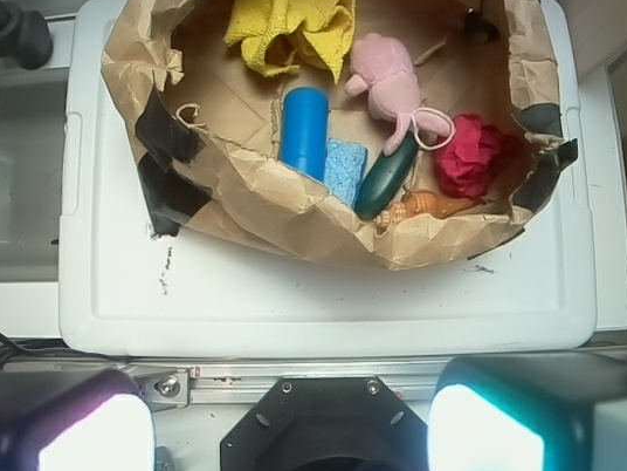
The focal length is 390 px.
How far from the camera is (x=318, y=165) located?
10.89 inches

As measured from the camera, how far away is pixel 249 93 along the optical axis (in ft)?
1.010

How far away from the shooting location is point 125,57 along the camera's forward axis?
20.6cm

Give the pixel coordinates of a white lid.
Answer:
(309, 304)

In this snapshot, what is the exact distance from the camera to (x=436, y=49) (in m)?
0.308

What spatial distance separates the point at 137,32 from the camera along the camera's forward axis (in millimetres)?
201

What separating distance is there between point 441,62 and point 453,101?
0.109 feet

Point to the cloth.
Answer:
(291, 26)

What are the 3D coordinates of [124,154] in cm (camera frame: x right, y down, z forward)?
(-15.8, -6.9, 31.2)

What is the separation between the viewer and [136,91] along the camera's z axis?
0.200 metres

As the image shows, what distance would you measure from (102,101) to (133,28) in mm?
141

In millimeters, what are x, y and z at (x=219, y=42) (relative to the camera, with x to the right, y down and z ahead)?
(-75, -156, 309)

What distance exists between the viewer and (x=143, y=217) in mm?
308

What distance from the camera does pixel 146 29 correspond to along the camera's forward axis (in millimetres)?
202
